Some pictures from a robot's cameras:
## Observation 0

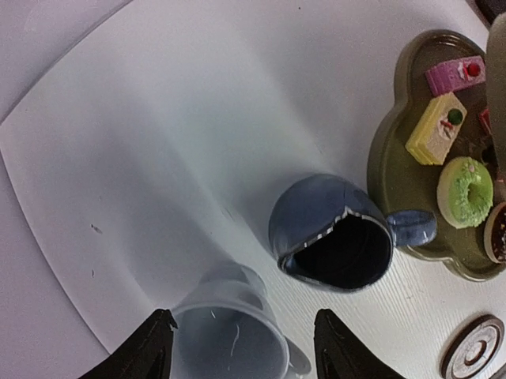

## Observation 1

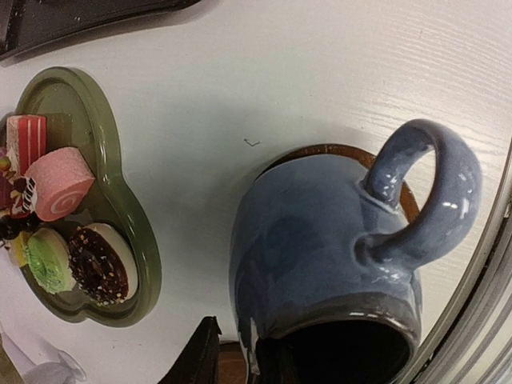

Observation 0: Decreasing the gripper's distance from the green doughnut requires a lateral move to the right.
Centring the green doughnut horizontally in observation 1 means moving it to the right.
